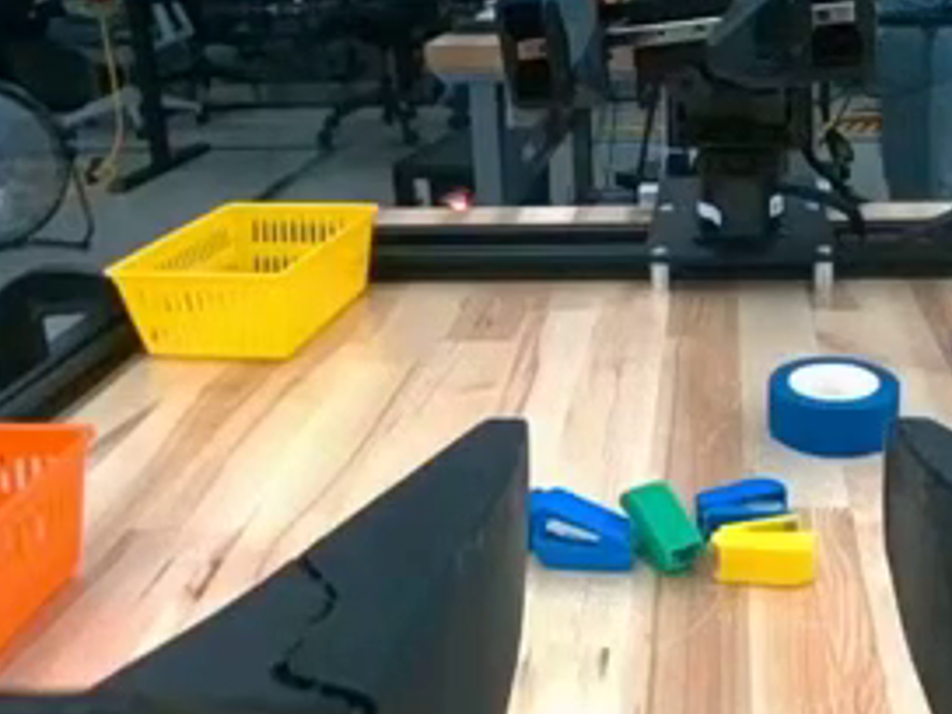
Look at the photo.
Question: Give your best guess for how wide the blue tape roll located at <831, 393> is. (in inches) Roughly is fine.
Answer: 2 in

